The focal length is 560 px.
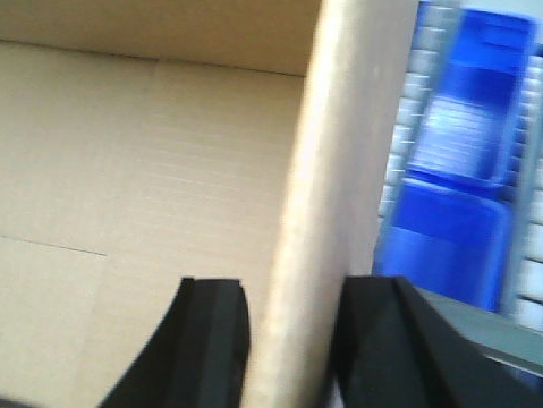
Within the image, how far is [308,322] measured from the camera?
0.086 meters

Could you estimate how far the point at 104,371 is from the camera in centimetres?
31.9

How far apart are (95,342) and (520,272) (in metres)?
0.364

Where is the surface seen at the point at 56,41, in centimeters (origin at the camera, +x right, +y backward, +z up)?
(-13.4, -34.5, 10.1)

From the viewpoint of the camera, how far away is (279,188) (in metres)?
0.323

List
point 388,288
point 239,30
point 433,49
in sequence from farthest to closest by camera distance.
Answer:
point 433,49 > point 239,30 > point 388,288

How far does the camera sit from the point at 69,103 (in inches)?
13.87

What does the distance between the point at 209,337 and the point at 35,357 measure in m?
0.274

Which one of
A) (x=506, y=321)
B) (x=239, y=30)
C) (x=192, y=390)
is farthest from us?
(x=506, y=321)

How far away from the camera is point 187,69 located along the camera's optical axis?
340 mm

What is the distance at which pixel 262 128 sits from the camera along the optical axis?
32.8 centimetres

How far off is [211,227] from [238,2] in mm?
133

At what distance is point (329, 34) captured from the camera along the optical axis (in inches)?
3.58

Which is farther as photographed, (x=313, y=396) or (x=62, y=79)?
(x=62, y=79)

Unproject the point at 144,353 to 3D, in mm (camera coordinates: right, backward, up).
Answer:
(-20, -92, -24)

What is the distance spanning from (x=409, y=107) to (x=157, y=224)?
0.388 meters

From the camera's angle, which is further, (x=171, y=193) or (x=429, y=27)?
(x=429, y=27)

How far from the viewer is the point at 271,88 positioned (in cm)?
32.9

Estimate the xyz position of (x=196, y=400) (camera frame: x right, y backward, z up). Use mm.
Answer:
(-10, -78, -26)

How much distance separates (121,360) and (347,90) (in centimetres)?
26.8

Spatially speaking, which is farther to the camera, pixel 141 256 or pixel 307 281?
pixel 141 256

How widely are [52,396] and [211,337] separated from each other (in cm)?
26.2

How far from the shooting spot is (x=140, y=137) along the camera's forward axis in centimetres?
34.0
